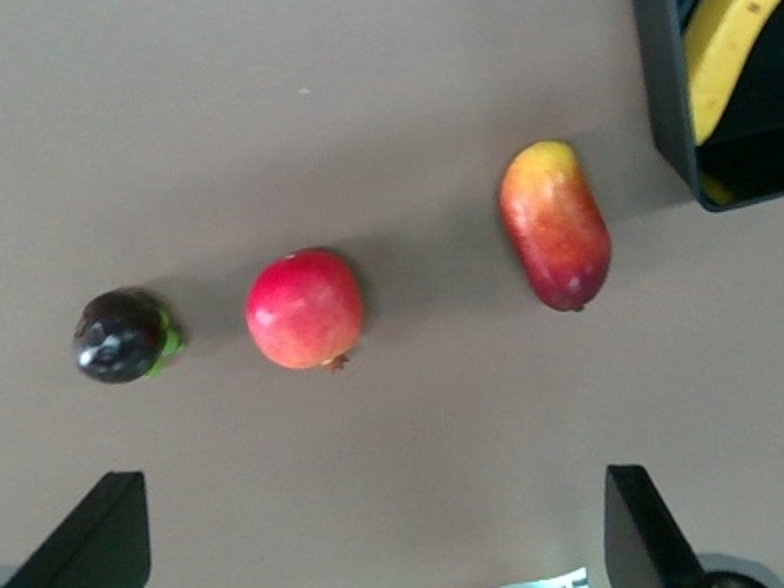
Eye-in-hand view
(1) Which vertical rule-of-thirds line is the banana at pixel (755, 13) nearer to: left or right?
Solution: Right
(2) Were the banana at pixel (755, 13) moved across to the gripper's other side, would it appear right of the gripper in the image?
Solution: No
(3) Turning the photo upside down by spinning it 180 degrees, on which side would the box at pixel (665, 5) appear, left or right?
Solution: Left
